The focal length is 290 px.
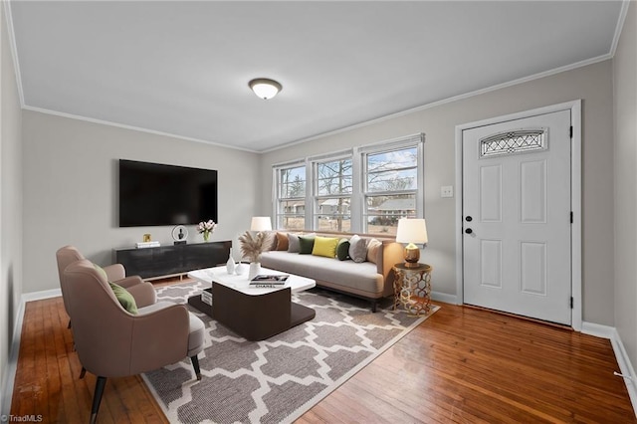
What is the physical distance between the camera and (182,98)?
3.44 metres

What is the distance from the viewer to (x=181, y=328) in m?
1.81

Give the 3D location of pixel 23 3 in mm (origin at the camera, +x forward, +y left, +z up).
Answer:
(1880, 1941, 1371)

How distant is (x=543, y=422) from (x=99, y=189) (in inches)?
216

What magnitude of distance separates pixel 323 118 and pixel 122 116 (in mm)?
2885

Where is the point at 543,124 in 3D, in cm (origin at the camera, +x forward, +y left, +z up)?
(288, -227, 88)

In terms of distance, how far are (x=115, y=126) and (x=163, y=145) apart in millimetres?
712

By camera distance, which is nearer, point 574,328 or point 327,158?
point 574,328

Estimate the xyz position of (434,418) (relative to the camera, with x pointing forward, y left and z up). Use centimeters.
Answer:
(160, -65, -116)

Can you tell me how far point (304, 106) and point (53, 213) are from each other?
3.71 meters

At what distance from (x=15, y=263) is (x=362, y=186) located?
13.5 feet

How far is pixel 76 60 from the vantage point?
8.42 ft

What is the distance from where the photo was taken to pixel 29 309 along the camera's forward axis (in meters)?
3.41

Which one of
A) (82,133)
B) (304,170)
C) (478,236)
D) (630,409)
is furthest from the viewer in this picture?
(304,170)

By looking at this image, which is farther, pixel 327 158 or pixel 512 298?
pixel 327 158

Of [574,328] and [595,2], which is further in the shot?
[574,328]

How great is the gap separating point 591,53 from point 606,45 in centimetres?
11

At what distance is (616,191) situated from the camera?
241cm

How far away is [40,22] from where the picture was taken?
6.79ft

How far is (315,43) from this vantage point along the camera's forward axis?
2330 mm

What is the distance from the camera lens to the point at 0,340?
1.72 meters

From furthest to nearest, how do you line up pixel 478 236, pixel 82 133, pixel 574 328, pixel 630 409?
1. pixel 82 133
2. pixel 478 236
3. pixel 574 328
4. pixel 630 409

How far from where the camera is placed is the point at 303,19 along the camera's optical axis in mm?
2045
